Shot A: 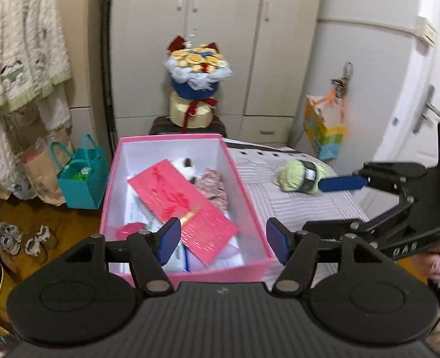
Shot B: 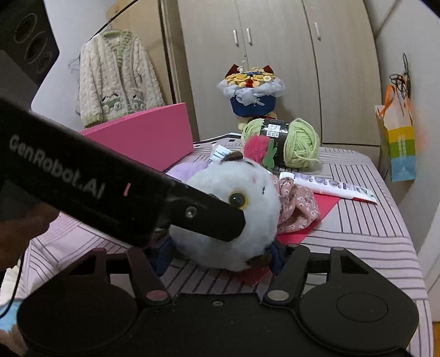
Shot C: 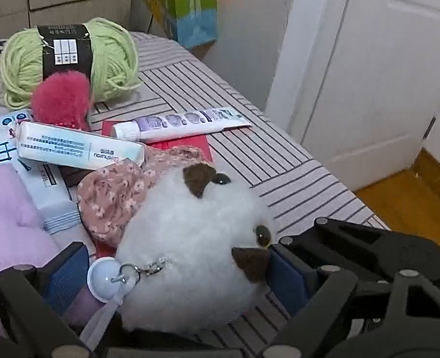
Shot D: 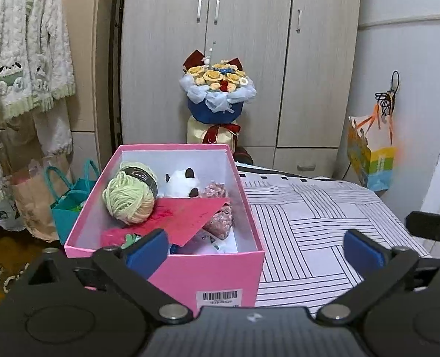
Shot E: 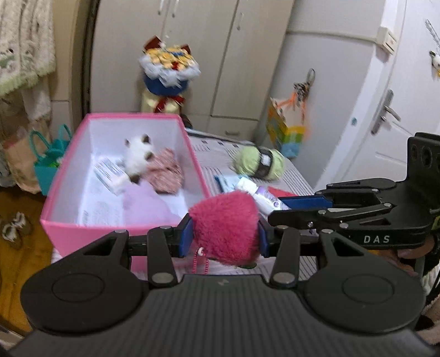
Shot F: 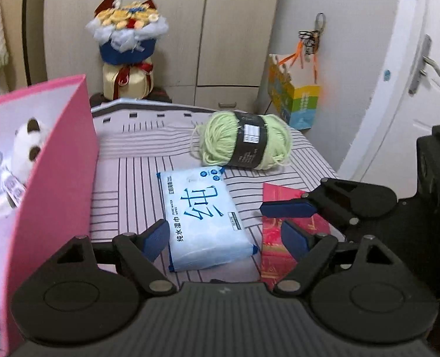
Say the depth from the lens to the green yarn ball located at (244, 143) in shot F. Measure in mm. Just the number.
255
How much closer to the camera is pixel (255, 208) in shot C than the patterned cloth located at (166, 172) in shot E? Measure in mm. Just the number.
228
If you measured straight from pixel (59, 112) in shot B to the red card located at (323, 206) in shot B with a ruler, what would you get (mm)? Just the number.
1798
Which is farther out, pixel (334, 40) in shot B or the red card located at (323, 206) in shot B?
pixel (334, 40) in shot B
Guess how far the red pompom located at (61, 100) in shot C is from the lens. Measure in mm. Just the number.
224
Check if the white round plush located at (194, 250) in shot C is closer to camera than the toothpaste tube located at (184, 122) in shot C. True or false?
true
